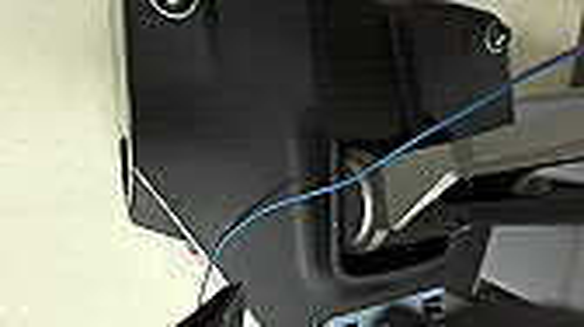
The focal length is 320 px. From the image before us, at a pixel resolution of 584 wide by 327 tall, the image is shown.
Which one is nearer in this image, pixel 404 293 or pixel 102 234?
pixel 404 293

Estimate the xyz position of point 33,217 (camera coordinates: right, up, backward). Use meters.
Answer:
(-0.477, -0.099, -0.580)

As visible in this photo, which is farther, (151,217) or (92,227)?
(92,227)

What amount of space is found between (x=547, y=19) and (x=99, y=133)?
1482 mm

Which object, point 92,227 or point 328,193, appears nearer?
point 328,193

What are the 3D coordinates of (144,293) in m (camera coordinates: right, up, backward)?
(-0.306, -0.271, -0.654)

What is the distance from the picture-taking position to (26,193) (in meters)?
0.574

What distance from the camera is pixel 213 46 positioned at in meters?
0.384

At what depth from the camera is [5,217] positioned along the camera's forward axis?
56.6 centimetres

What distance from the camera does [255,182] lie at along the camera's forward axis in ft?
1.261

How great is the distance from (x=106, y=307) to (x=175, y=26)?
57.4 cm

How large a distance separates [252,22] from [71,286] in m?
0.601

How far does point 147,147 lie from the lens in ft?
1.161

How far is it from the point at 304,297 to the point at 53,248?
1.665 feet

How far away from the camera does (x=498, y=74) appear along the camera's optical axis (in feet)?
1.900

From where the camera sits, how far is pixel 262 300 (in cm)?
37.9

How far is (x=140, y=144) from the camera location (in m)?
0.352

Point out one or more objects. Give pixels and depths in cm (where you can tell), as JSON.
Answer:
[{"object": "thin blue cable", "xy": [380, 165]}, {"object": "pale floor", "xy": [53, 175], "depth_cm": 58.7}]
